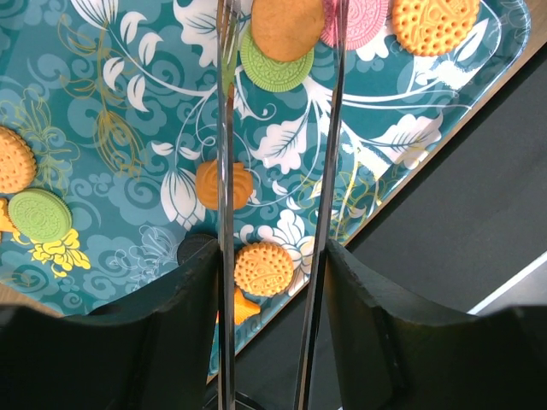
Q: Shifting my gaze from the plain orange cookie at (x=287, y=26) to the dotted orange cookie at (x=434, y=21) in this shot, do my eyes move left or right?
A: right
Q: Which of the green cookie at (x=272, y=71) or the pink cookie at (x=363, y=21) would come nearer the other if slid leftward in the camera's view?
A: the pink cookie
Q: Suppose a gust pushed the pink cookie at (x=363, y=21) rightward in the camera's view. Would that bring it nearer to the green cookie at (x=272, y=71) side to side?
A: no
